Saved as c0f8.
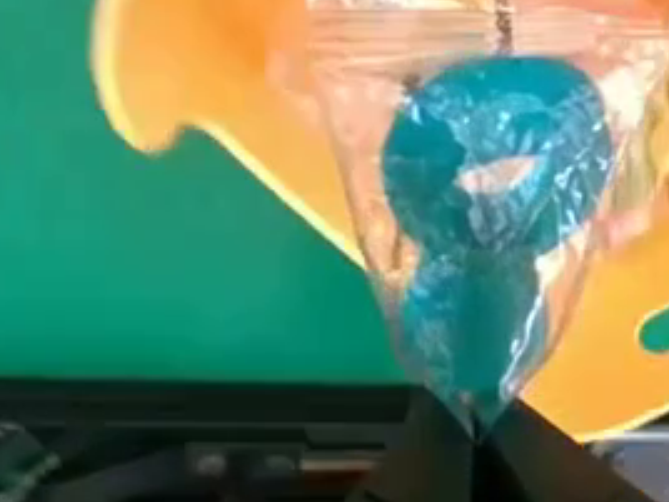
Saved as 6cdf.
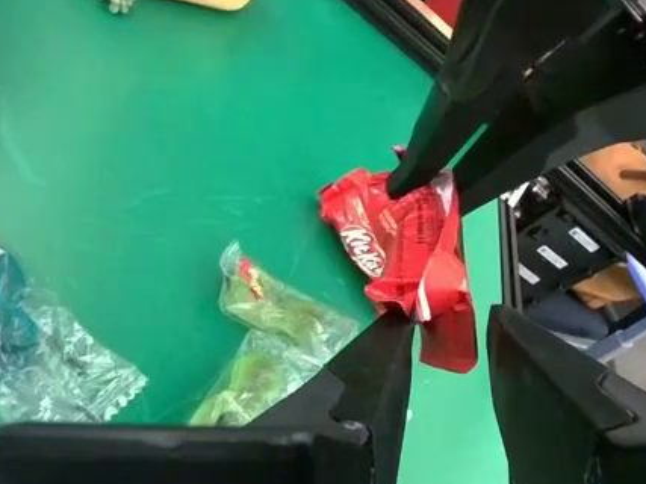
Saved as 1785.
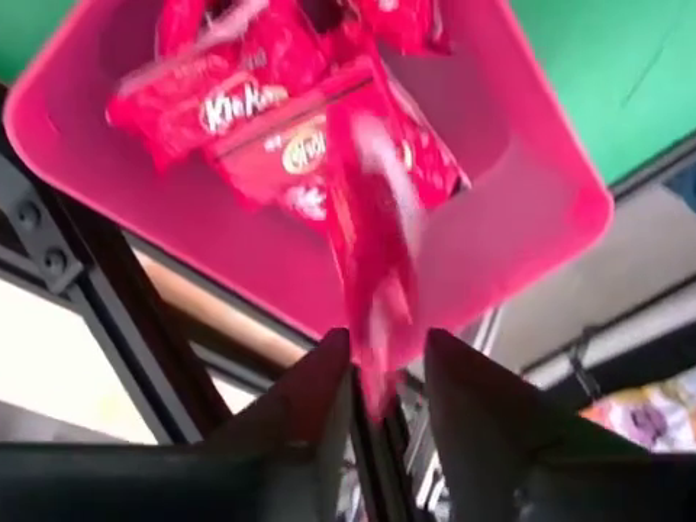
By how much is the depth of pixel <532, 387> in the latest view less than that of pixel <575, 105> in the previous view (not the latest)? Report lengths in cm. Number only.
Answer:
4.9
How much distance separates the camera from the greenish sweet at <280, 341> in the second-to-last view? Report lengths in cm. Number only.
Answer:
20.6
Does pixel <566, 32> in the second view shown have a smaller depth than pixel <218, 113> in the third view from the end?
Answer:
Yes
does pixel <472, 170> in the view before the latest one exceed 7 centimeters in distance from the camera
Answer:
Yes
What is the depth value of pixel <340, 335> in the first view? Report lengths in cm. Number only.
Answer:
24.3
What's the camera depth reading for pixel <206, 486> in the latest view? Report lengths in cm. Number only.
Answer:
3.5
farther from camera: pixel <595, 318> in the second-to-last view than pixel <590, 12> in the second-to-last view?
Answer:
Yes
